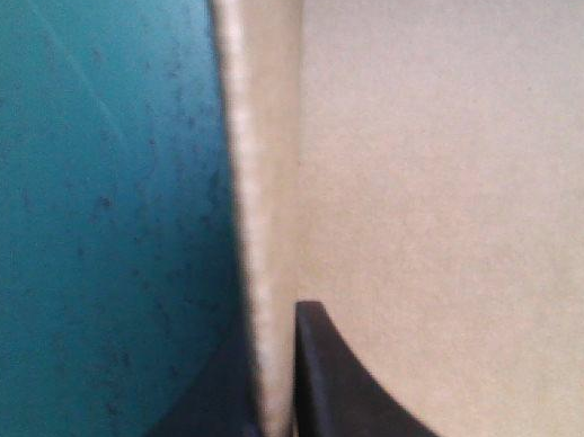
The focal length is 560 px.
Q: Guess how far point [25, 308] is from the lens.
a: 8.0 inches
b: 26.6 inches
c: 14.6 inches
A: a
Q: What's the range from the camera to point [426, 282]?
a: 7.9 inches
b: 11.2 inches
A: a
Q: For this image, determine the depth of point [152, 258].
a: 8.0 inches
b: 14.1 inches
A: a
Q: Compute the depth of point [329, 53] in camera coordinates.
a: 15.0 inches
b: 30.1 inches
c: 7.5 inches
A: c
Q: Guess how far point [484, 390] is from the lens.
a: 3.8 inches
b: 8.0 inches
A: b
